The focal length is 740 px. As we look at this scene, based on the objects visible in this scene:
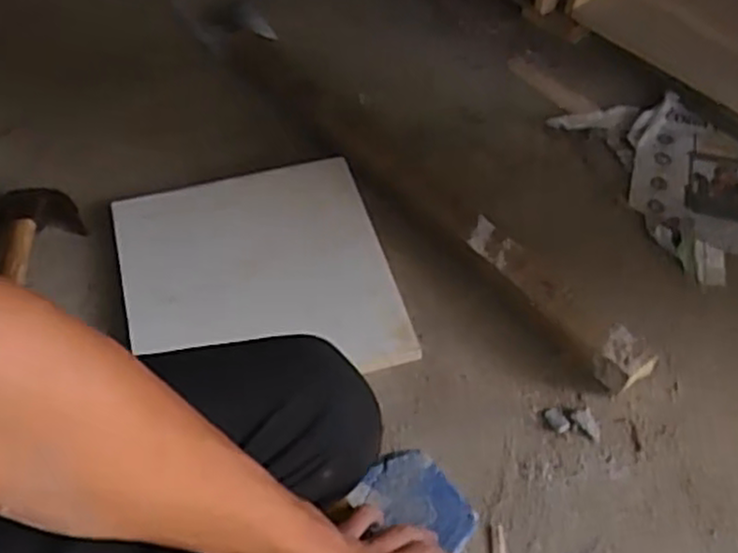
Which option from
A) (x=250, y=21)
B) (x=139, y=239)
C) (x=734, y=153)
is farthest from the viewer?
(x=250, y=21)

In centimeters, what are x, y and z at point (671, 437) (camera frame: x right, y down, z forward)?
(29.4, 15.6, 70.3)

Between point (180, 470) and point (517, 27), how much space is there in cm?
94.0

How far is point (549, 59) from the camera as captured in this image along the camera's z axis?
105.2 cm

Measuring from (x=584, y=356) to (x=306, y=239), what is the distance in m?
0.335

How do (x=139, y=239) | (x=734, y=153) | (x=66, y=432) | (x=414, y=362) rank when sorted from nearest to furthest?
(x=66, y=432), (x=414, y=362), (x=139, y=239), (x=734, y=153)

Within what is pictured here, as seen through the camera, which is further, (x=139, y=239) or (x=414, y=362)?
(x=139, y=239)

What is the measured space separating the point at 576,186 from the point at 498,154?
114mm

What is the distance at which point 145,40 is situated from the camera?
1.067 metres

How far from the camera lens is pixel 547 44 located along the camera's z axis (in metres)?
1.058

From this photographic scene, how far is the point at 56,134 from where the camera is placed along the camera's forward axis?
986mm

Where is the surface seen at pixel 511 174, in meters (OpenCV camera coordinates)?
(0.182, -0.130, 0.934)

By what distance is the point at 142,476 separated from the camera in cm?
31.2

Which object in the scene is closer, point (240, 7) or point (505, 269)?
point (505, 269)

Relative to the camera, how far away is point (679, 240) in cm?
83.6

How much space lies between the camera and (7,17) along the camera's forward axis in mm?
1105

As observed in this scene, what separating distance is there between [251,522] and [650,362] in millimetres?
487

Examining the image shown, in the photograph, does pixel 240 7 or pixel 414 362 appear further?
pixel 240 7

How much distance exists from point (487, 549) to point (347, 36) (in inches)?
34.16

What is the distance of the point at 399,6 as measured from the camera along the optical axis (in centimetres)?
118.0

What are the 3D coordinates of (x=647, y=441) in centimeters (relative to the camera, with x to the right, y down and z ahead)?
(26.9, 15.9, 70.2)

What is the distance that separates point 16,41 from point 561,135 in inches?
30.38

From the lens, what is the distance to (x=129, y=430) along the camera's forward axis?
0.301 metres
